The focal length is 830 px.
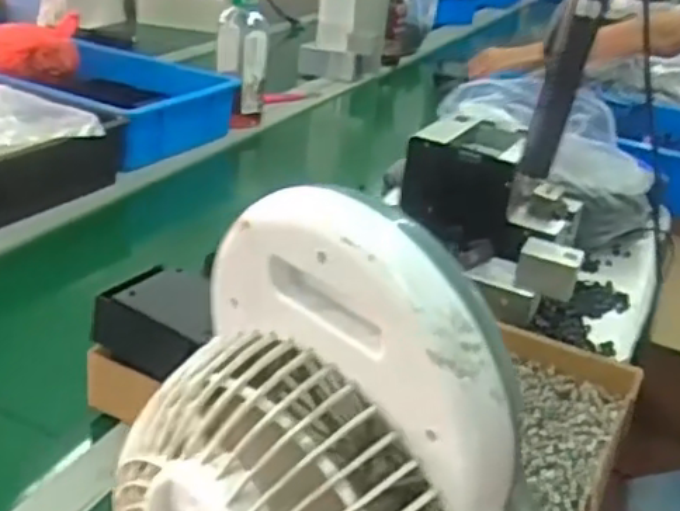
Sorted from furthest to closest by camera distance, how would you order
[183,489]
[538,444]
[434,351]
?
[538,444]
[183,489]
[434,351]

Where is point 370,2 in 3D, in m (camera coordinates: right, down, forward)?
(0.066, -0.554, 1.811)

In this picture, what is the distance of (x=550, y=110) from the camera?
2.750ft

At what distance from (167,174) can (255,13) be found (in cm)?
33.2

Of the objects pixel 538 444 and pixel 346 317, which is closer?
pixel 346 317

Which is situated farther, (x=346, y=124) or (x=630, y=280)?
(x=346, y=124)

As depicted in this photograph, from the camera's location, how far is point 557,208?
0.950m

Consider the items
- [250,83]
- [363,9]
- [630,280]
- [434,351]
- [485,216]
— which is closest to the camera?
[434,351]

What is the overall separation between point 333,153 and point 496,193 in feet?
3.295

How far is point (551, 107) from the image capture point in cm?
83.7

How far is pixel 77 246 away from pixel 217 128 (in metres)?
0.365

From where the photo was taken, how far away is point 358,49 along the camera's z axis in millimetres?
1745

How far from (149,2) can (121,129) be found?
3.984 feet

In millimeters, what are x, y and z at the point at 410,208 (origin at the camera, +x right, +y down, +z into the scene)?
(79, -53, 944)

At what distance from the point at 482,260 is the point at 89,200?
51.7 centimetres

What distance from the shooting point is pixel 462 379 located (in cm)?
32.1

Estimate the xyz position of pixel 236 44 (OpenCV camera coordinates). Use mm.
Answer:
(-170, -349, 1358)

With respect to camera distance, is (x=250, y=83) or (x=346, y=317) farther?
(x=250, y=83)

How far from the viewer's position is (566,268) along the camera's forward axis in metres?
0.822

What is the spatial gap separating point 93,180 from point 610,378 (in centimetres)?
67.4

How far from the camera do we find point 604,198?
100.5 centimetres

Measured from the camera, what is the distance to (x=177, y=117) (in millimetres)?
1226

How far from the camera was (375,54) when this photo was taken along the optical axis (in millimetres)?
1764
